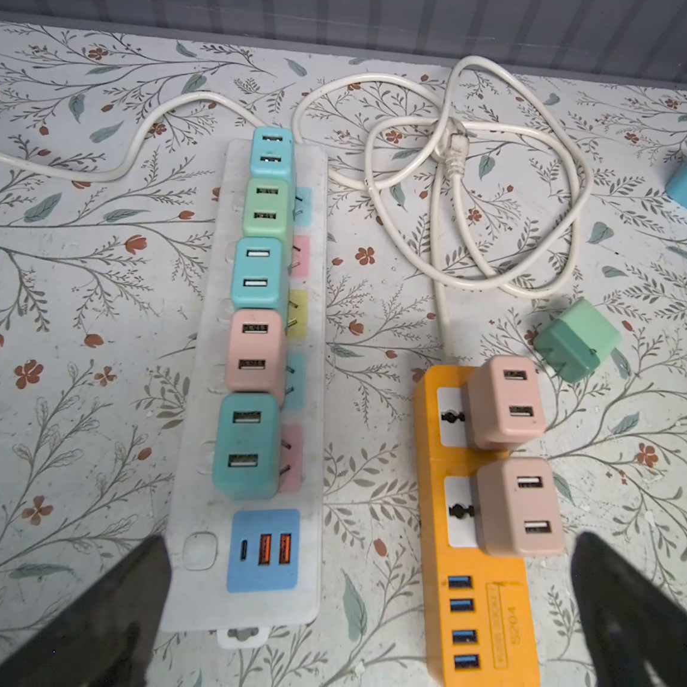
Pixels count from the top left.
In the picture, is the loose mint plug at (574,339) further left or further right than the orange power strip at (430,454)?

right

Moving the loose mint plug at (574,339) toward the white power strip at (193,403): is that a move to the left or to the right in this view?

left

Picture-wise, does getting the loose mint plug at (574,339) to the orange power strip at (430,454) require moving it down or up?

down

